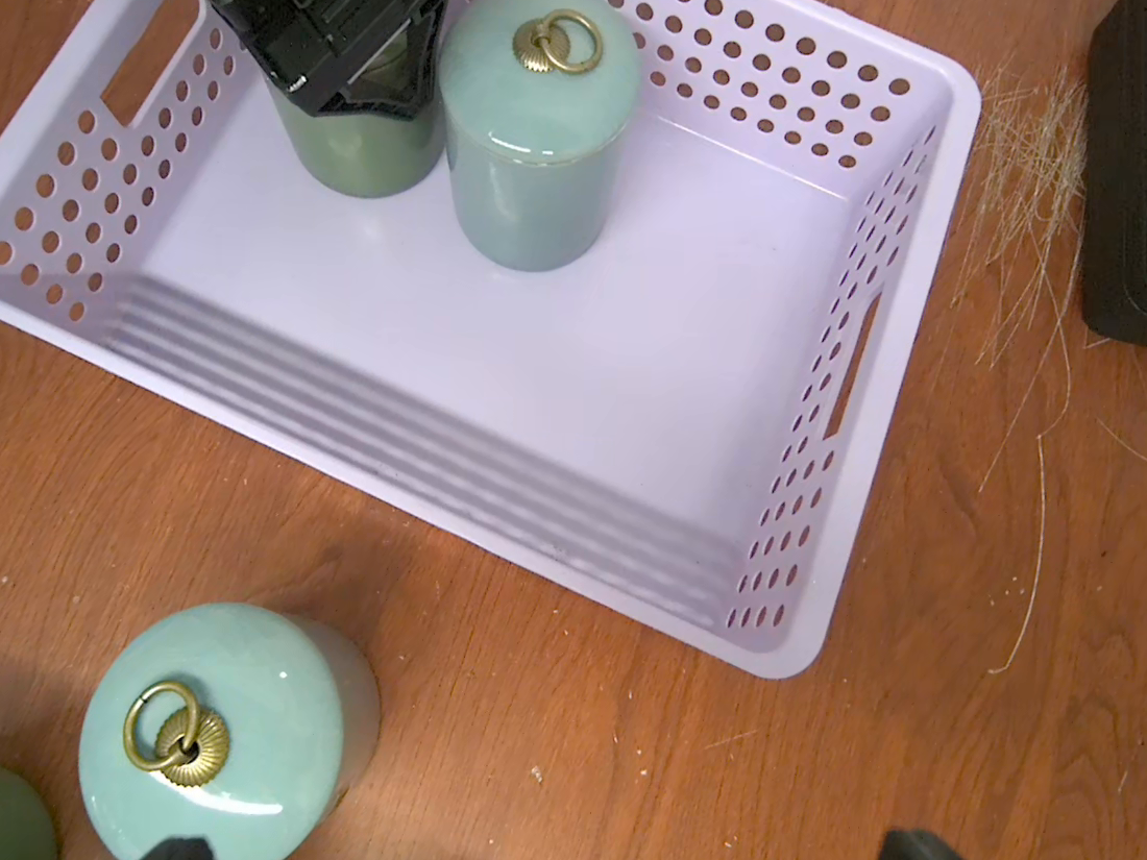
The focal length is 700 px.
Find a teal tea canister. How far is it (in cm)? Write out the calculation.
Position in the image: (538, 63)
Opposite edges: (447, 132), (629, 119)
Span in pixels = √((629 − 447)² + (132 − 119)²) = 182 px
Physical span ≈ 7.1 cm
Depth = focal length × physical span / span in pixels = 700 × 7.1 / 182 = 27.3 cm
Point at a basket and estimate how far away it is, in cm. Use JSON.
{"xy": [629, 415], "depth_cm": 33.5}
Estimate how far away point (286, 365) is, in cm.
32.9
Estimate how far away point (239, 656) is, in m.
0.22
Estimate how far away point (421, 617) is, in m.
0.31
